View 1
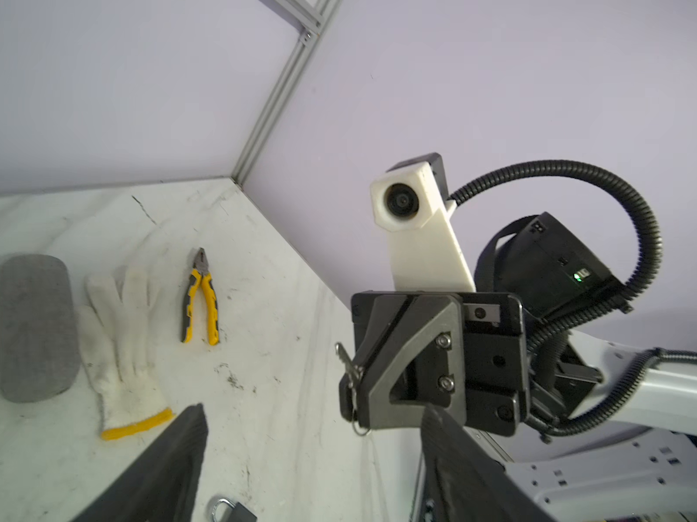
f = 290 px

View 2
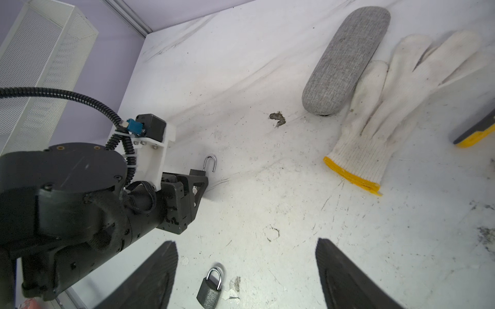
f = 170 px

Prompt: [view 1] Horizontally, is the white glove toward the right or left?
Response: Left

